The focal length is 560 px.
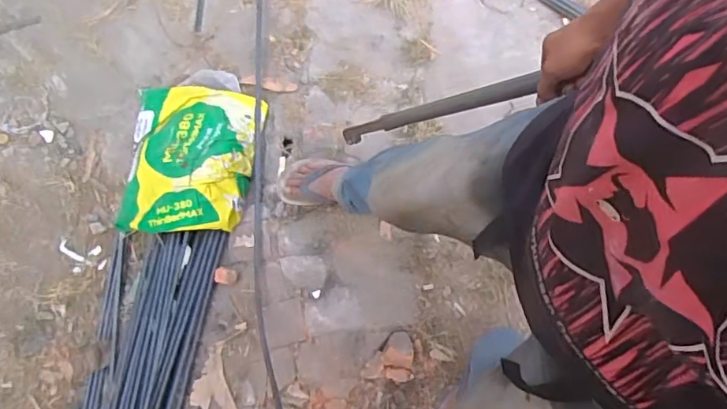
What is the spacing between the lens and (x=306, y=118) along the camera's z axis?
1355 millimetres

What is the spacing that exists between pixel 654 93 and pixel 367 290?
1.060 metres

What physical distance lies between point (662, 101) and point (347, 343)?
42.05 inches

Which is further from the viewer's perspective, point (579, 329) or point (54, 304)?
point (54, 304)

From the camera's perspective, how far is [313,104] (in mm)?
1372

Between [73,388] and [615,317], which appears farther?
[73,388]

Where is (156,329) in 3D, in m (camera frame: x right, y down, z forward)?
(-0.458, 0.277, 1.233)

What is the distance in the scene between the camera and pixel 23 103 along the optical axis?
4.522 feet

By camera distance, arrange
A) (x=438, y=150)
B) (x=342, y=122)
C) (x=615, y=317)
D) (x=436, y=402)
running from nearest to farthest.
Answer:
(x=615, y=317) → (x=438, y=150) → (x=436, y=402) → (x=342, y=122)

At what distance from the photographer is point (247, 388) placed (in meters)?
1.200

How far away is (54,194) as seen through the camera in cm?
132.4

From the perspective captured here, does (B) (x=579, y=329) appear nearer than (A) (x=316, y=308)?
Yes

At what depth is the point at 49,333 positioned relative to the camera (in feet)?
4.051

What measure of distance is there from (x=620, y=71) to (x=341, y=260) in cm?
104.8

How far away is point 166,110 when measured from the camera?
1323mm

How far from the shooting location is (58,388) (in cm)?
120.7

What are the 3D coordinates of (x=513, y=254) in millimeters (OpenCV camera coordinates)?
(151, 50, 561)

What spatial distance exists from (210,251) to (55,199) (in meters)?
0.409

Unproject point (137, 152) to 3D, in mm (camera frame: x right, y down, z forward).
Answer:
(-527, -121, 1300)

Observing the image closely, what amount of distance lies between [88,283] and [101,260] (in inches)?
2.31

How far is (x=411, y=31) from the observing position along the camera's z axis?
1439 millimetres

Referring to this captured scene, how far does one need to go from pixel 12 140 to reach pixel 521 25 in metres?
1.309

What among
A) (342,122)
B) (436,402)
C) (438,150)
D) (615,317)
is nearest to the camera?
(615,317)
